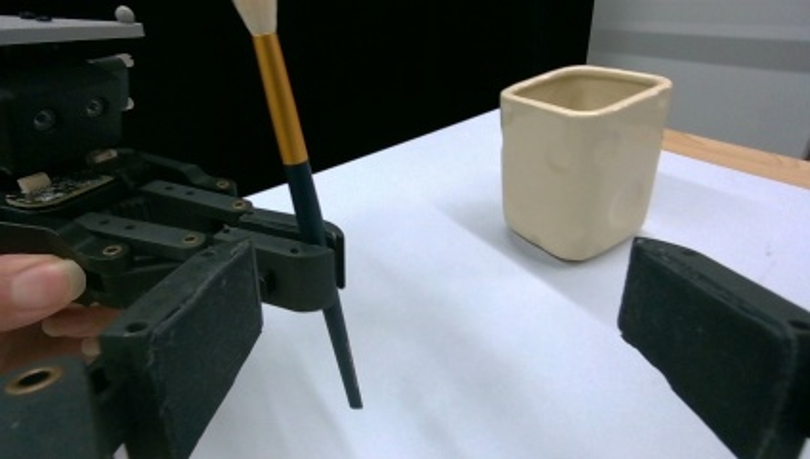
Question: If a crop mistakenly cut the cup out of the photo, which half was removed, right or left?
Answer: right

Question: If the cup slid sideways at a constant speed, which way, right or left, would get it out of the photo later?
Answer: left

